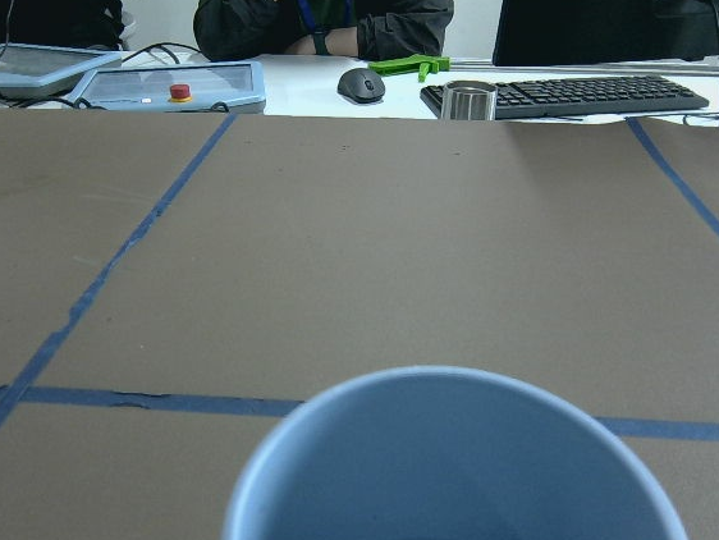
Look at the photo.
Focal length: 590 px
From the lens, the spot at pixel (636, 15) is about 64 centimeters away.
The scene depth at the spot at pixel (691, 44) is 68 centimeters.
Along the optical axis, the spot at pixel (654, 168) is offset behind the spot at pixel (196, 282) by 15 centimeters.
The spot at pixel (78, 262) is at a depth of 37 centimeters.
The spot at pixel (150, 431) sits 26 centimeters from the camera.
The spot at pixel (250, 136) sits 56 centimeters from the camera.
